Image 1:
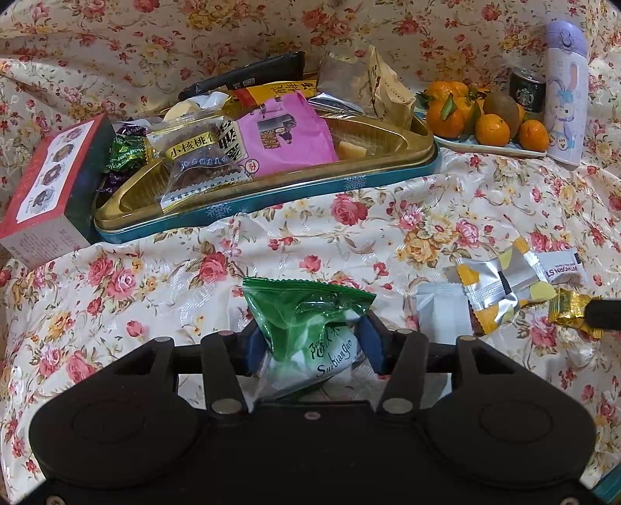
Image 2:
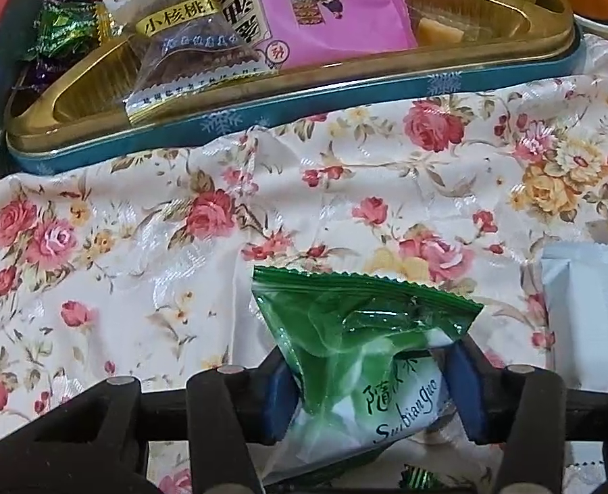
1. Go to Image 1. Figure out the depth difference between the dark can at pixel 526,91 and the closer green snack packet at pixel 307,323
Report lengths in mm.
Approx. 133 millimeters.
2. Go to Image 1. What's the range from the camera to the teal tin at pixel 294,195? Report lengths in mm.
Approx. 199 millimeters.
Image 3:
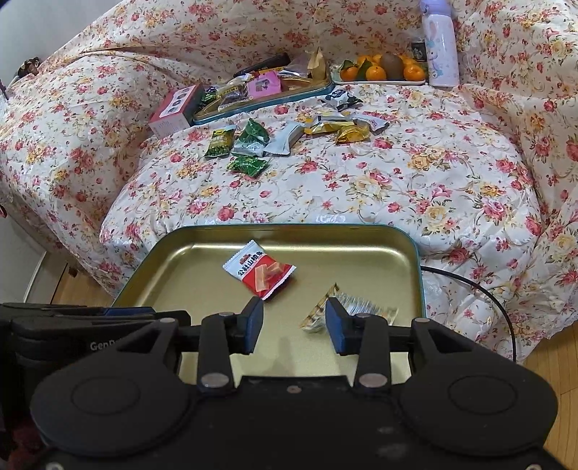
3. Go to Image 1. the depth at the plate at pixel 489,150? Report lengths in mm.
Approx. 237 millimeters.
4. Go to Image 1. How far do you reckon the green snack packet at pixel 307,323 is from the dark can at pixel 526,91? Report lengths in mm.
Approx. 398 millimeters.
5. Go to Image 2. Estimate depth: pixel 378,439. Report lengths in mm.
Approx. 123 millimeters.
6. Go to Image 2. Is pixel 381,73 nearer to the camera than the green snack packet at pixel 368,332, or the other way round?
The green snack packet at pixel 368,332.
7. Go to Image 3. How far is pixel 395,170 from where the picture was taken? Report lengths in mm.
Approx. 311 millimeters.
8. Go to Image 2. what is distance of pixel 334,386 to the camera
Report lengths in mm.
Approx. 125 millimeters.
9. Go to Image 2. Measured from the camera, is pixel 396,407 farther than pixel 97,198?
No.
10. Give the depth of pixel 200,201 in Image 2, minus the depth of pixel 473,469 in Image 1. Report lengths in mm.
169 millimeters.
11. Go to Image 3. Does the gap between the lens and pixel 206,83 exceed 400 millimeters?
Yes.
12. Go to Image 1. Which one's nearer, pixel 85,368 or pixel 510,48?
Pixel 85,368.
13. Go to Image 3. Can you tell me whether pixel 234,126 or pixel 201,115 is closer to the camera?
Pixel 234,126.
